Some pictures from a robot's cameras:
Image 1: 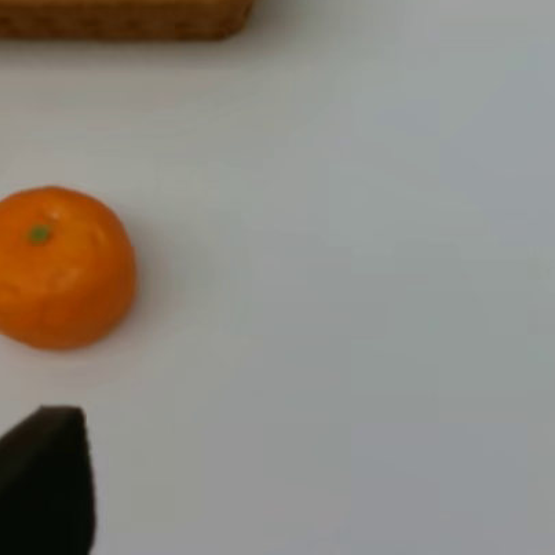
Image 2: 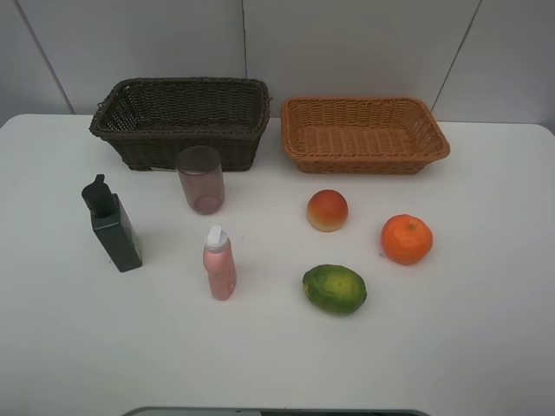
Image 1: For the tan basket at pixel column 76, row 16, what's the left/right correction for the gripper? Left by 0.140 m.
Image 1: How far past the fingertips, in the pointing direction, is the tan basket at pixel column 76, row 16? Approx. 0.366 m.
